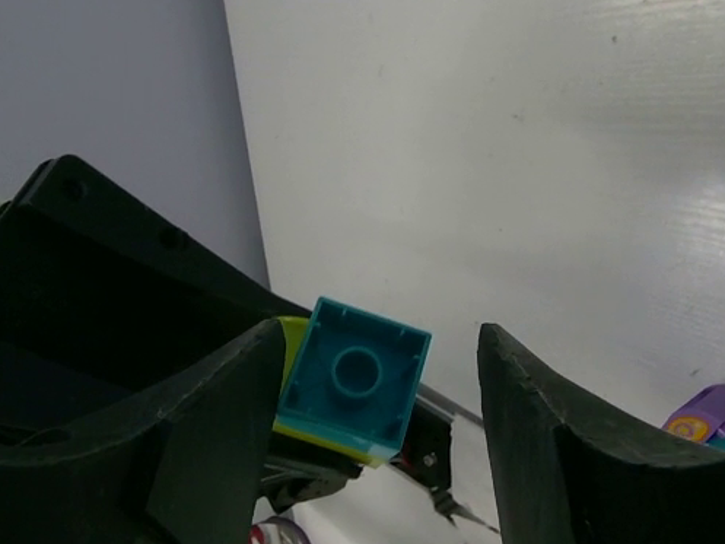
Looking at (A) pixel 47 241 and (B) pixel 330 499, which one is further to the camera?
(B) pixel 330 499

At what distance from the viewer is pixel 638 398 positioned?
328mm

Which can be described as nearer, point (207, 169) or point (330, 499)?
point (207, 169)

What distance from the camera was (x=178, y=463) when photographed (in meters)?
0.084

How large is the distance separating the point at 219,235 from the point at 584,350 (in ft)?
1.743

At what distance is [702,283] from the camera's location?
0.904 ft

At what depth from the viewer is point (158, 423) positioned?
0.273 feet

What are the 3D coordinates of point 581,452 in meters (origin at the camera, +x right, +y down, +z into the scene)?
(0.026, 0.021, 0.066)

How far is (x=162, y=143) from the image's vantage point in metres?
0.697

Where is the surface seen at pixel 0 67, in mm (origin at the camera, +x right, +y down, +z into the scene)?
(-366, -207, 597)

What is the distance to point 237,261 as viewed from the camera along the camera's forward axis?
781 mm

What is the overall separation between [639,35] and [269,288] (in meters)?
0.619

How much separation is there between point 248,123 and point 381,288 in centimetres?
28.2

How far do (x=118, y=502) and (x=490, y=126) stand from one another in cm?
34.0

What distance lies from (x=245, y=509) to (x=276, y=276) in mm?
632

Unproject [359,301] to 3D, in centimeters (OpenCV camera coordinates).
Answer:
(-0.3, 2.9, 57.9)

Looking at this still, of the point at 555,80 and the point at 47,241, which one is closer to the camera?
the point at 47,241

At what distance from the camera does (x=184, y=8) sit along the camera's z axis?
673 millimetres

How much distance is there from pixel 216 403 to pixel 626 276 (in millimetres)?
274

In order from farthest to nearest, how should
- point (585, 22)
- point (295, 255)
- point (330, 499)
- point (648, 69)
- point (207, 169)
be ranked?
point (330, 499) → point (207, 169) → point (295, 255) → point (585, 22) → point (648, 69)

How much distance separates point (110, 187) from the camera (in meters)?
0.185

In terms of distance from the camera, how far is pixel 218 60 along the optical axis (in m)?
0.707

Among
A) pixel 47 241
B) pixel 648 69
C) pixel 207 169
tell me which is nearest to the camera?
pixel 47 241
